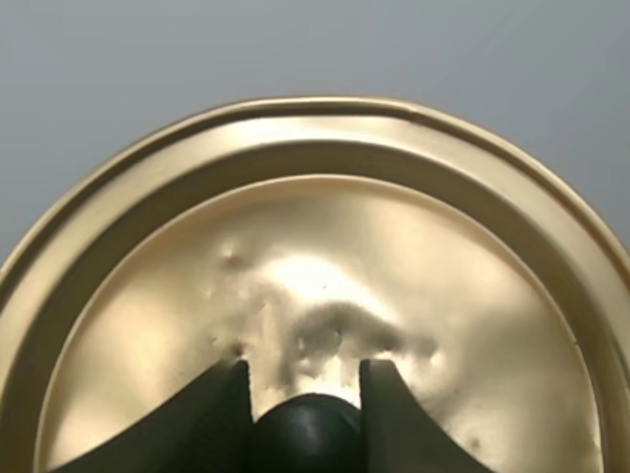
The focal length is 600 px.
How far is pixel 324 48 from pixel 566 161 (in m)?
0.166

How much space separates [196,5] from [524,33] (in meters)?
0.189

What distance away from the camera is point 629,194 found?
374 millimetres

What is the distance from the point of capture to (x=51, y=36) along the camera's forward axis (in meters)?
0.327

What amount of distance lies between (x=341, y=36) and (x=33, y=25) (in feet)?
0.532

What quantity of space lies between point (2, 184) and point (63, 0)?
10.4cm

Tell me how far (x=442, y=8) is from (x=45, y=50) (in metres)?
0.218

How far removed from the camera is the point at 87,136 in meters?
0.342

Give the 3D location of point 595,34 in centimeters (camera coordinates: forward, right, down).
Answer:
(35.1, 17.2, -12.4)

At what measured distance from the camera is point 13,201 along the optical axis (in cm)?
34.4

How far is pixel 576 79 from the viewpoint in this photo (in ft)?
1.158

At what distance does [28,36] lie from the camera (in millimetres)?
326

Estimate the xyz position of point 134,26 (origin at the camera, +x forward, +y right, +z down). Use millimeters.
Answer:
(331, -96, -113)

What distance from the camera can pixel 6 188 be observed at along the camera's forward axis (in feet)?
1.124

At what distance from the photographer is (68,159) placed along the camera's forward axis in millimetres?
344

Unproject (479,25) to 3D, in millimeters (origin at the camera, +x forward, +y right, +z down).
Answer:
(343, 97, -124)

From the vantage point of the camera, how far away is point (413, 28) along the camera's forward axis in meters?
0.340

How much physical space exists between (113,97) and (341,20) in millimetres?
133
